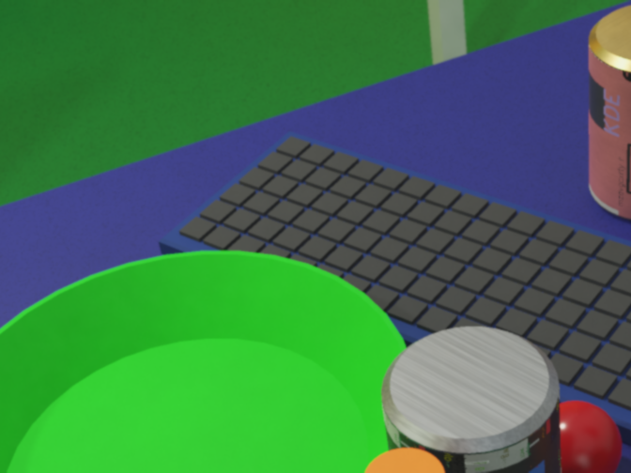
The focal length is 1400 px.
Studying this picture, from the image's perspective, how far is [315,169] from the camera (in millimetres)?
874

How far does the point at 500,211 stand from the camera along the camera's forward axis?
81.5 centimetres

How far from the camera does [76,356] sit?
30.11 inches

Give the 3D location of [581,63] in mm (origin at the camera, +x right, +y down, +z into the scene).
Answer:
(184, -120, 961)

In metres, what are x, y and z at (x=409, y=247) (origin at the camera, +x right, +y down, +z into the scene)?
(0.054, 0.006, 0.804)

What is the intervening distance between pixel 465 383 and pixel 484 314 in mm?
173

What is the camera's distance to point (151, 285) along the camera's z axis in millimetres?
775

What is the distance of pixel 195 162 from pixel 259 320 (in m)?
0.187

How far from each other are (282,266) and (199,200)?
147 millimetres

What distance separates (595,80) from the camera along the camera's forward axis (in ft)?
2.557

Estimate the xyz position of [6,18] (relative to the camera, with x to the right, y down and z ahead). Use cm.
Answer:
(-59.8, -42.2, 272.0)

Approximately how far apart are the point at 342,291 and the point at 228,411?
8.7 centimetres

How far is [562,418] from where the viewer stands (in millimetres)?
647

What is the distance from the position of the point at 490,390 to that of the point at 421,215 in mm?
261

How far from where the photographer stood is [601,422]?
2.118 ft

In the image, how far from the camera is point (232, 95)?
239.9 centimetres

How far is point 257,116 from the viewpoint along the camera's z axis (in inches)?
91.96

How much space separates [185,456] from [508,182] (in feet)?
0.923
